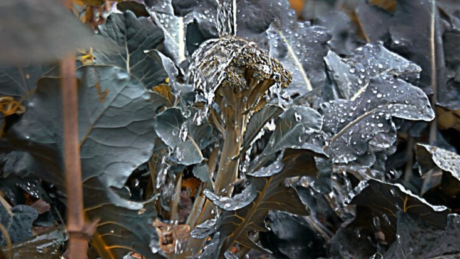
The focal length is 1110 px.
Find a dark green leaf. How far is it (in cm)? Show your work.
Position in the image: (370, 101)
Opposite edges: (337, 160), (395, 54)
Span in pixels = sqrt((395 - 337)**2 + (160 - 54)**2) = 121 px
True span ~ 13.5 cm
Distance = focal length * true span / span in pixels = 1110 * 13.5 / 121 = 123.8 cm
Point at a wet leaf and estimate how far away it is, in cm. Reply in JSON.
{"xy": [424, 41], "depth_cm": 145.0}
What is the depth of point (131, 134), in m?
1.027
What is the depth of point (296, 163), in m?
1.061
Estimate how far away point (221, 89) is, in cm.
114.2
